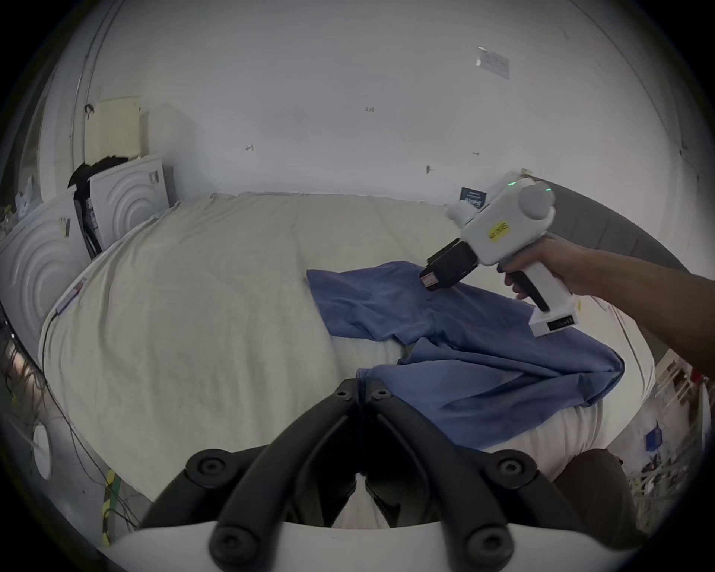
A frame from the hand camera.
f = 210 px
Point (320, 374) vs point (297, 303), which is nearer the lens?
A) point (297, 303) B) point (320, 374)
B) point (320, 374)
What distance is point (374, 192) from the camera at?
A) 1074 mm B) 284 mm C) 553 mm
A) 1074 mm
If I'm looking through this camera, how far away is point (180, 321)?
A) 177 mm B) 121 mm C) 258 mm
C) 258 mm
